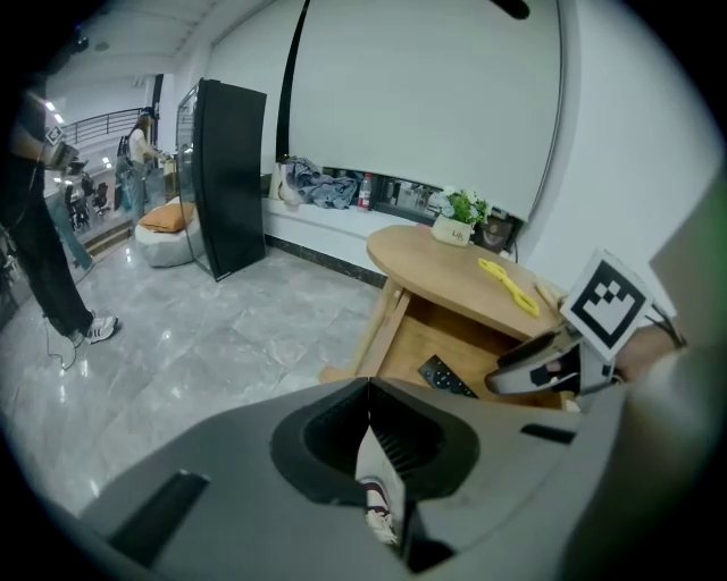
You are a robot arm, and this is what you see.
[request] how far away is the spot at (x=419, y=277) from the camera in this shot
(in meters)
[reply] 0.284 meters
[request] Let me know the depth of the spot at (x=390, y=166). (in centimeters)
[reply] 85.2 centimeters
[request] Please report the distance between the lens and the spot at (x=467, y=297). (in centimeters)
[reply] 25.6 centimeters
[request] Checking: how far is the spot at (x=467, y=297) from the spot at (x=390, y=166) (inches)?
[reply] 37.2 inches
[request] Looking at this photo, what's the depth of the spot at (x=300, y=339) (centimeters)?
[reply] 65.4 centimeters
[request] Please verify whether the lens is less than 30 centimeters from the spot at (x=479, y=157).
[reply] No
